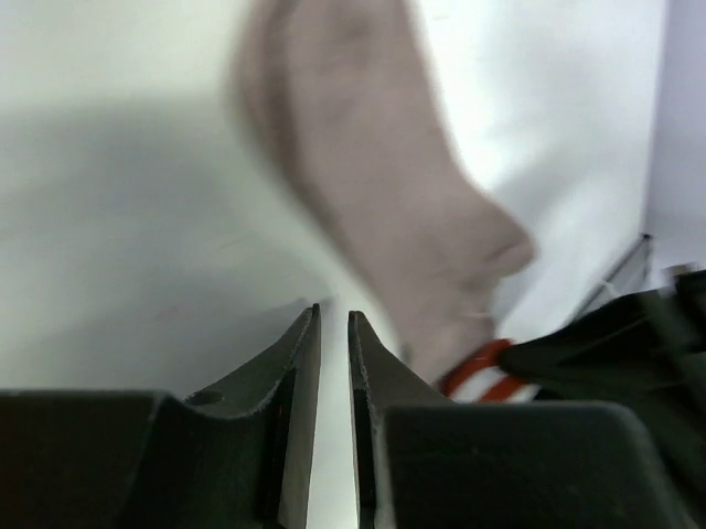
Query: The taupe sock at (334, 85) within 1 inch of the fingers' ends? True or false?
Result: False
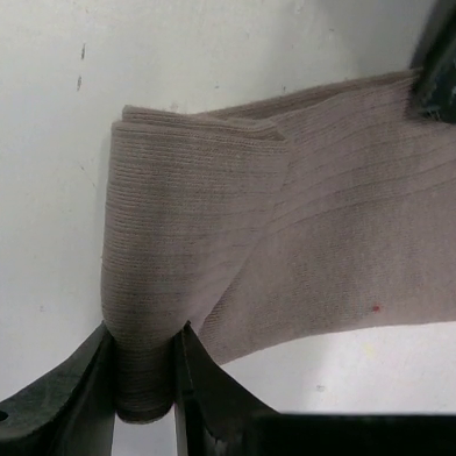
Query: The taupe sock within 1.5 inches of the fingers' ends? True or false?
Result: False
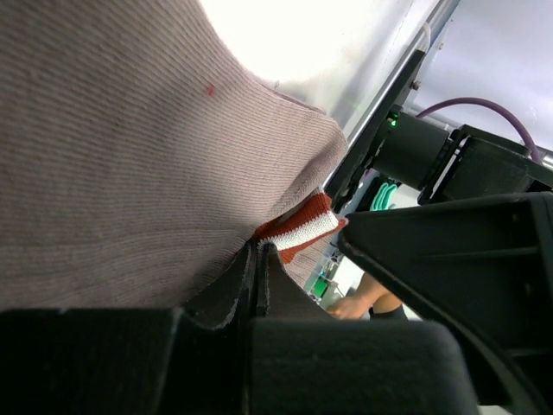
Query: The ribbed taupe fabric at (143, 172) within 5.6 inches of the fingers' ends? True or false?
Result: True
